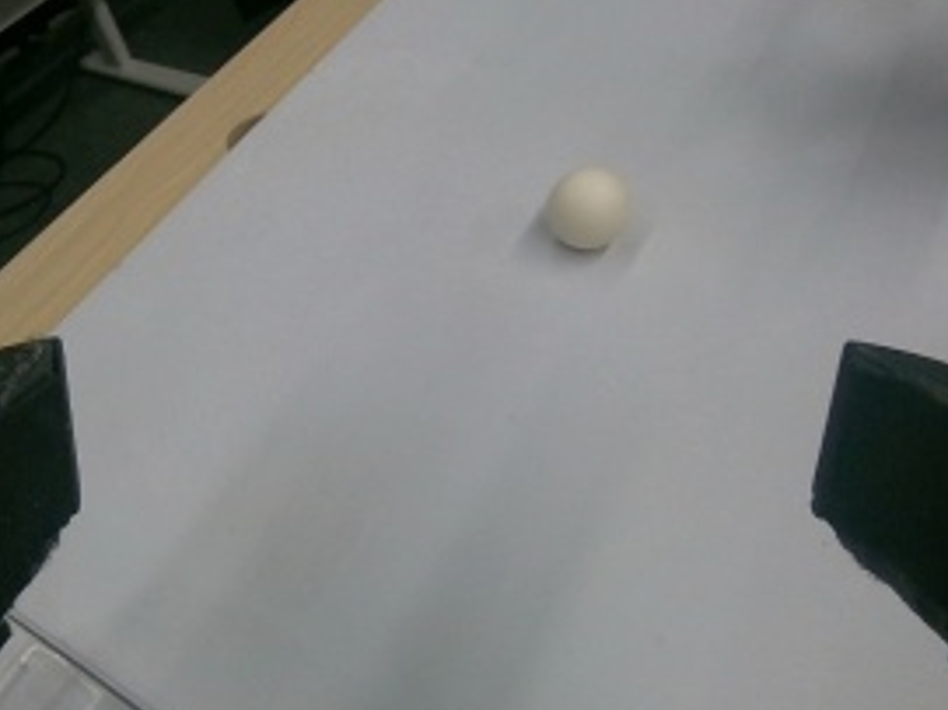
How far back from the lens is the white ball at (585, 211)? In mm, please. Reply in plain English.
The estimated depth of the white ball at (585, 211) from the camera is 362 millimetres.
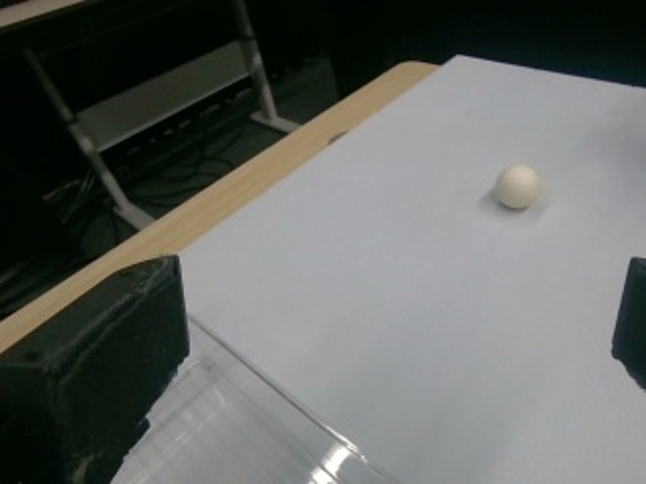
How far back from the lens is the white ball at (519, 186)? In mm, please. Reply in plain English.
The estimated depth of the white ball at (519, 186) from the camera is 388 millimetres.
